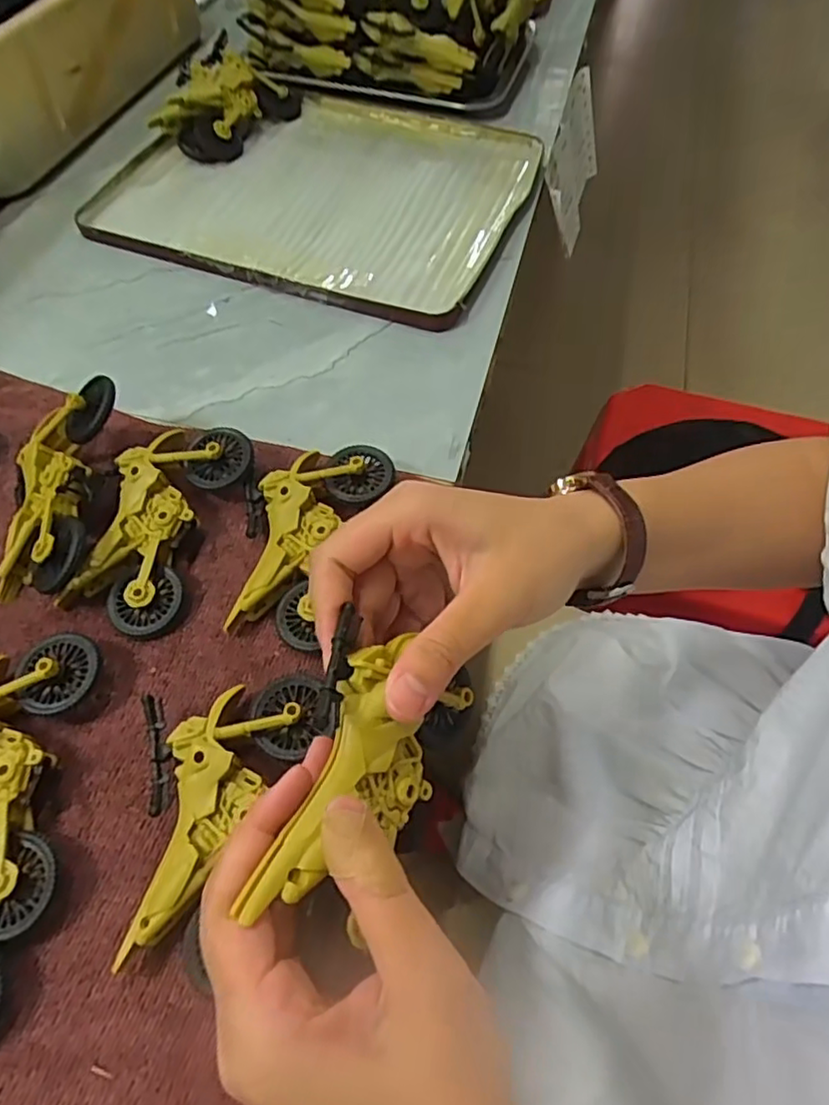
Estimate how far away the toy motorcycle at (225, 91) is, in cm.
52.4
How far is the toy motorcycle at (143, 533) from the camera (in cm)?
32.7
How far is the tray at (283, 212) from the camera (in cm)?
50.3
